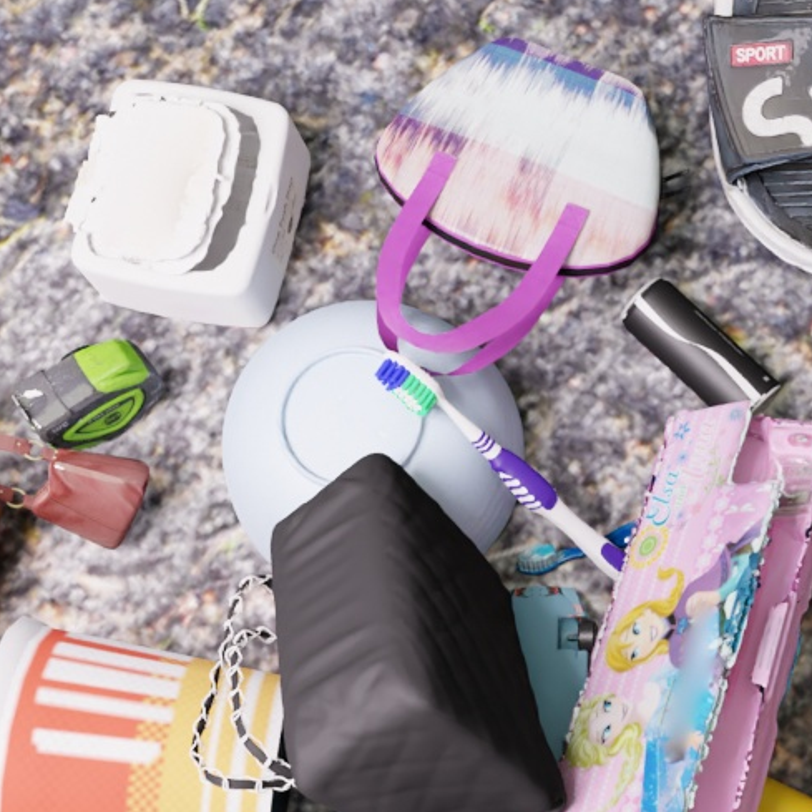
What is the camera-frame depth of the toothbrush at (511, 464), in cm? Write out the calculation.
Edges: (384, 361), (623, 564)
Actual span parallel to the image plane ≈ 14.3 cm
Apparent span = √((623 - 384)² + (564 - 361)²) = 314 px
Focal length ≈ 1520 px
Depth = focal length · actual span / apparent span = 1520 · 14.3 / 314 = 69.2 cm
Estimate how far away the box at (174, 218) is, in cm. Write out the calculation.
Edges: (213, 88), (156, 315)
Actual span parallel to the image plane ≈ 11.3 cm
Apparent span = √((213 - 156)² + (315 - 88)²) = 234 px
Depth = focal length · actual span / apparent span = 1520 · 11.3 / 234 = 73.4 cm
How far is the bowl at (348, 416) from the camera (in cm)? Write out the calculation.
Edges: (222, 427), (522, 427)
Actual span parallel to the image plane ≈ 14.2 cm
Apparent span = 522 - 222 = 300 px
Depth = focal length · actual span / apparent span = 1520 · 14.2 / 300 = 71.9 cm
